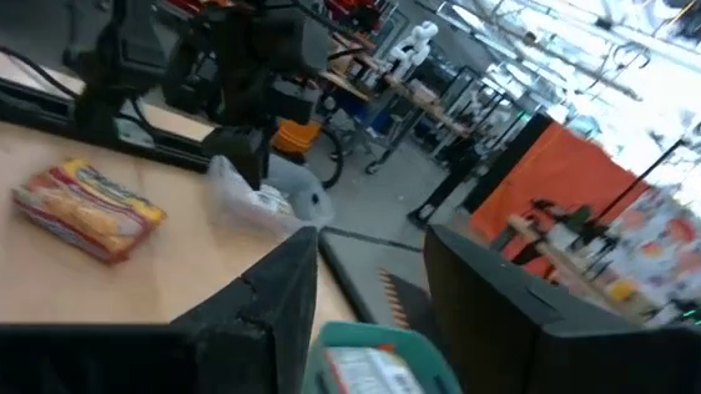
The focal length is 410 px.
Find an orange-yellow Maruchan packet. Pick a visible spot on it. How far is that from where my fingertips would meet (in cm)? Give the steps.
Where the fingertips would meet: at (370, 240), depth ≈ 10.9 cm
Orange-yellow Maruchan packet: at (81, 206), depth ≈ 41.1 cm
Ahead = object depth - fingertip depth = 41.1 - 10.9 = 30.2 cm
Right of the fingertips ≈ -26.6 cm
Down from the fingertips ≈ 1.7 cm
Distance = √(ahead² + right² + down²) = √(30.2² + (-26.6)² + 1.7²) = 40.3 cm
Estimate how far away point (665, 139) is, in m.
3.908
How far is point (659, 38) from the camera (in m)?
3.609
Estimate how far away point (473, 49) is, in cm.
514.6
